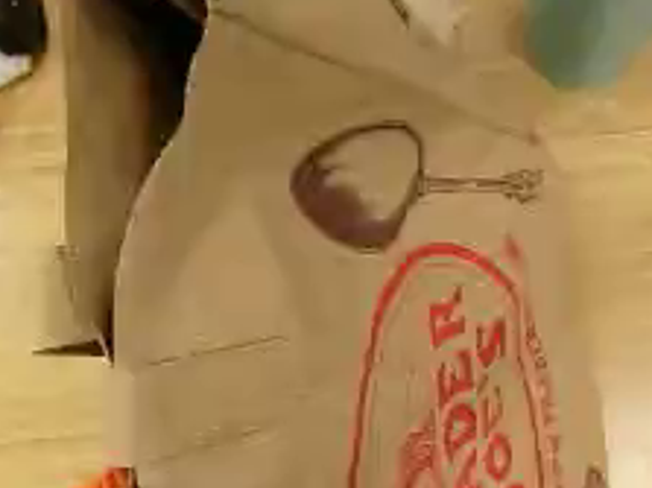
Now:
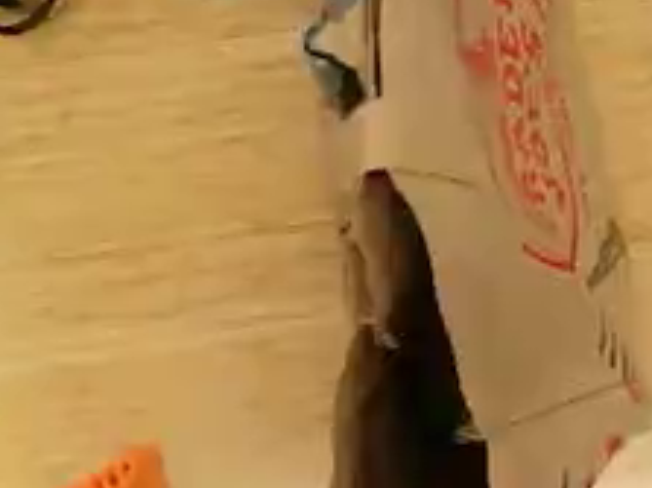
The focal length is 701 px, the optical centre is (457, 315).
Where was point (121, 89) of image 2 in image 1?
[47, 247]
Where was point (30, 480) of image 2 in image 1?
out of view
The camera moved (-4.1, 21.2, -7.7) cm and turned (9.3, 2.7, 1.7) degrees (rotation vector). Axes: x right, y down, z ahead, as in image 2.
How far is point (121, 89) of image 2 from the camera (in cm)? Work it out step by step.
In image 1: (47, 247)
Lens distortion: small
With the camera's turn undone = (47, 247) rotated by (-9.3, -2.7, -1.7) degrees = (2, 374)
Parallax in y = 374 - 89 = 285 px
Pixels from centre = 374 - 315 = 59 px
Depth = (focal length * move down - pixels from centre * move ahead) / parallax = (701 * 21.2 - 59 * (-7.7)) / 285 = (14861.2 - (-454.3)) / 285 = 15315.5 / 285 = 53.7 cm
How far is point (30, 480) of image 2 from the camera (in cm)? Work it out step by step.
In image 1: out of view, so can't triangulate
Estimated depth: about 48.3 cm
